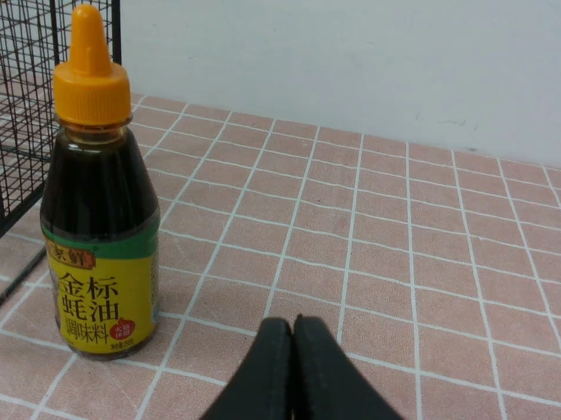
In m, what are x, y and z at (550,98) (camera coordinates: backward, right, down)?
(-0.534, 0.268, -0.111)

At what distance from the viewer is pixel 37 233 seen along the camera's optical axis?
1.315ft

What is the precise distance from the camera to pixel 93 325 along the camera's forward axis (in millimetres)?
286

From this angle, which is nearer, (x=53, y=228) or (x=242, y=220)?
(x=53, y=228)

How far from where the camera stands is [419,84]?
0.55 metres

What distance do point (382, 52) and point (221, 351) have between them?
1.159 ft

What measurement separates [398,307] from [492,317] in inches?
2.60

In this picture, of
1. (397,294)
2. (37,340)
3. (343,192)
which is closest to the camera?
(37,340)

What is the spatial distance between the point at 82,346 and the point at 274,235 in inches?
6.98

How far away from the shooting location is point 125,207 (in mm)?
256

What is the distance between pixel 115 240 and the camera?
259mm

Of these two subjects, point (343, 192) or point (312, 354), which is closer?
point (312, 354)

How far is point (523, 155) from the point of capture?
0.57 metres

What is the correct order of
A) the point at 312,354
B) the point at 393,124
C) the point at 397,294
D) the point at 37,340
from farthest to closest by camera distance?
the point at 393,124, the point at 397,294, the point at 37,340, the point at 312,354

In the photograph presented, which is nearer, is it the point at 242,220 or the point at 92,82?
the point at 92,82

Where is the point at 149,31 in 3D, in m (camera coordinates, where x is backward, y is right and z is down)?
(-0.576, -0.142, -0.193)

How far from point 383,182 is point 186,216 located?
193 millimetres

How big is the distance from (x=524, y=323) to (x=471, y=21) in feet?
0.95

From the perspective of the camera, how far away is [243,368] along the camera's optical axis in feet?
0.30

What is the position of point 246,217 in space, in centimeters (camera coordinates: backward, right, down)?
(-44.5, -2.9, 0.6)

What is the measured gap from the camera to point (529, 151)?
57.0cm

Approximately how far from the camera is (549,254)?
440 mm

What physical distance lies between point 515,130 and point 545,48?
8.8cm
